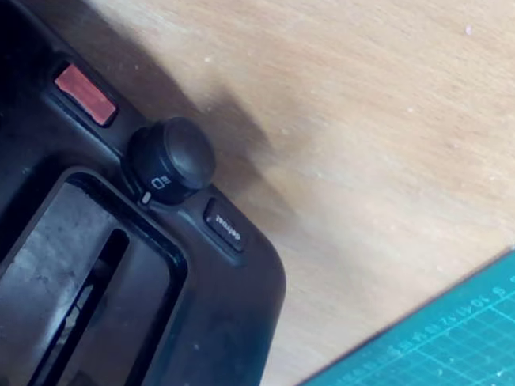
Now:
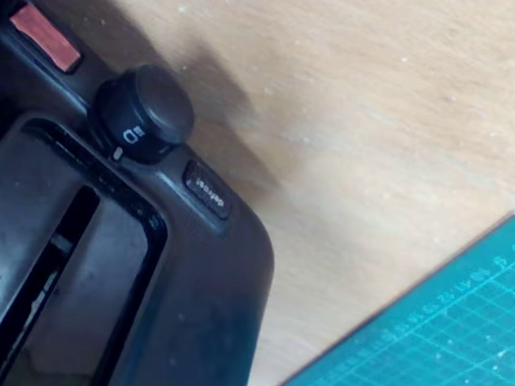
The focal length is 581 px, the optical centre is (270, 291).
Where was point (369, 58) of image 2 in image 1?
[379, 109]
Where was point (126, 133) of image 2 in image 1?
[154, 180]
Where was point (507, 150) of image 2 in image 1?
[506, 194]
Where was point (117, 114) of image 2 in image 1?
[147, 164]
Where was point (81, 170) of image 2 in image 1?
[115, 214]
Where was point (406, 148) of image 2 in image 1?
[411, 187]
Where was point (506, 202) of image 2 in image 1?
[505, 238]
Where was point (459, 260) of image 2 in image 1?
[460, 288]
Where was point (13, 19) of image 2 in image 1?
[57, 80]
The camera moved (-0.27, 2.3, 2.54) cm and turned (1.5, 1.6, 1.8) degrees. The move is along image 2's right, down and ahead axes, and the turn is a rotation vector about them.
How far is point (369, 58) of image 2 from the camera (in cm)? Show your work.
Match in image 1: (379, 109)
Lens distortion: small
Without the rotation = (379, 109) rotated by (-1.5, -1.6, -1.8) degrees = (356, 123)
Shift in y = 123 − 58 = 65 px
Pixels from centre = 123 − 291 = -168 px
Depth = (focal length × move down − pixels from centre × move ahead) / shift = (581 × 2.3 − (-168) × 2.54) / 65 = (1336.3 − (-426.72)) / 65 = 1763.02 / 65 = 27.1 cm
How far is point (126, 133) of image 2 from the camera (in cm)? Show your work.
Match in image 1: (154, 180)
Lens distortion: small
Without the rotation = (154, 180) rotated by (-1.5, -1.6, -1.8) degrees = (134, 199)
Shift in y = 199 − 133 = 66 px
Pixels from centre = 199 − 291 = -92 px
Depth = (focal length × move down − pixels from centre × move ahead) / shift = (581 × 2.3 − (-92) × 2.54) / 66 = (1336.3 − (-233.68)) / 66 = 1569.98 / 66 = 23.8 cm
